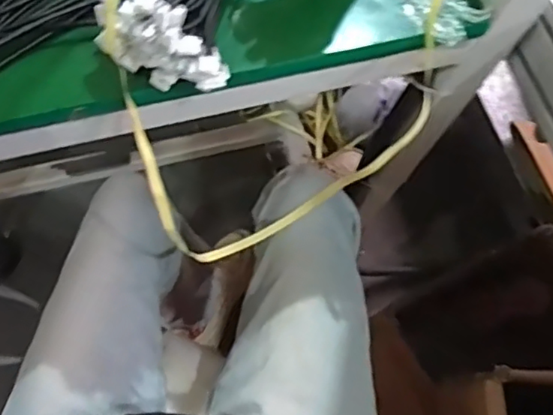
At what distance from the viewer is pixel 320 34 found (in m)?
0.441

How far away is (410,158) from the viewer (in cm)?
72.6

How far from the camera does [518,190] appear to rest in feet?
3.665

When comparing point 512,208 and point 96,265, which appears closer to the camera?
point 96,265

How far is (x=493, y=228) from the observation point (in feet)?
3.813

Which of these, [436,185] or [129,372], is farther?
[436,185]

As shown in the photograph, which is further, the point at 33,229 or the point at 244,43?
the point at 33,229

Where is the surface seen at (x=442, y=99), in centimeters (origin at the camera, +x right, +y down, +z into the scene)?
(15.1, -10.2, 56.2)

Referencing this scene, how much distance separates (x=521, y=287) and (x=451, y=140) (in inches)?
12.78

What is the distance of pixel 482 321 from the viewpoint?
975 millimetres

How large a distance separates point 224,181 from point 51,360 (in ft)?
2.404

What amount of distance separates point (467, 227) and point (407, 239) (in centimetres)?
11.9

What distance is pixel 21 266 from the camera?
3.785ft

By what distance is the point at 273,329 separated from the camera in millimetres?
569

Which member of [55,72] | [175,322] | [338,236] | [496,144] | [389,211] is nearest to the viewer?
[55,72]

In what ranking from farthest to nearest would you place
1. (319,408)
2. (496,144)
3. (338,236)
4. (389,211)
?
(389,211) → (496,144) → (338,236) → (319,408)

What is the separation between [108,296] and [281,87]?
0.267 m

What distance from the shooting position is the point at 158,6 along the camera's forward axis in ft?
1.133

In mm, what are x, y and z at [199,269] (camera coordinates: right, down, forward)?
(-124, 96, 955)

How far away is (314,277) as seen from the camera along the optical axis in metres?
0.580

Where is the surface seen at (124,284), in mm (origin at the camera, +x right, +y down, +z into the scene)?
(-150, 76, 582)

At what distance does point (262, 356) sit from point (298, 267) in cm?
8.9

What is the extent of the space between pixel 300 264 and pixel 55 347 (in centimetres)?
24.4
